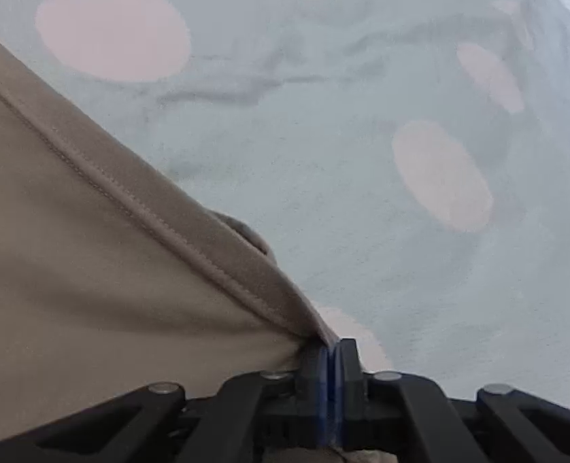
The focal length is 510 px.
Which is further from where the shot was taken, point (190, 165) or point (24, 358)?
point (190, 165)

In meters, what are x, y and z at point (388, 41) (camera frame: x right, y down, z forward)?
(0.064, -0.122, 0.308)

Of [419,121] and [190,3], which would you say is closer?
[190,3]

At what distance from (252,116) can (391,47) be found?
0.136 meters

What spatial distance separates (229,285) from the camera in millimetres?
159

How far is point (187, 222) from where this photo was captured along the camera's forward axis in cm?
16.1

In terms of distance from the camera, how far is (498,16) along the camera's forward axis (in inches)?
17.25

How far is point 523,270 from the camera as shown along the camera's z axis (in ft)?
0.848

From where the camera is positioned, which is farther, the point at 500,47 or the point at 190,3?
the point at 500,47

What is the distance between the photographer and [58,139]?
0.163 metres

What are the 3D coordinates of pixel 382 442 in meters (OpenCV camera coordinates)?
(0.018, 0.041, 0.091)

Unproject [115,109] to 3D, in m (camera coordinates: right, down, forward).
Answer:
(-0.067, -0.047, 0.188)

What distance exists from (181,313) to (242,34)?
153 millimetres

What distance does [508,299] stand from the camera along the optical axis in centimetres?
24.0

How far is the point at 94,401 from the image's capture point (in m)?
0.128

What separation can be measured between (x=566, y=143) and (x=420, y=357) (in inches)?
10.85

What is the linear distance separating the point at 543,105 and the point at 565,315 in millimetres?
209

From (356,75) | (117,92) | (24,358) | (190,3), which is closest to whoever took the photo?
(24,358)

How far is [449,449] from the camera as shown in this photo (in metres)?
0.066

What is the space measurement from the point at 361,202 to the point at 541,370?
0.411ft

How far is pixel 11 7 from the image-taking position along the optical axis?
0.606 feet

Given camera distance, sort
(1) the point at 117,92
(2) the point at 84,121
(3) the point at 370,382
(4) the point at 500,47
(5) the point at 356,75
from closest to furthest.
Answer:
(3) the point at 370,382 → (2) the point at 84,121 → (1) the point at 117,92 → (5) the point at 356,75 → (4) the point at 500,47

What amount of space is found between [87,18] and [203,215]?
116 mm
